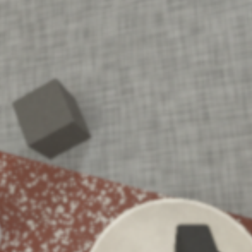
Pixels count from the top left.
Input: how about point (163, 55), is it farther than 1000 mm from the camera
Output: no
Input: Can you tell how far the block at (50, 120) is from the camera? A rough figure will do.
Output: roughly 466 mm
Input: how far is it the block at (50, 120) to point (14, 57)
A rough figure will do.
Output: roughly 162 mm
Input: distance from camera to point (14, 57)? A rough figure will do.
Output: roughly 584 mm
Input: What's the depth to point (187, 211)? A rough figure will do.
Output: roughly 411 mm
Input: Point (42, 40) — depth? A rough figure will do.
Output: roughly 581 mm
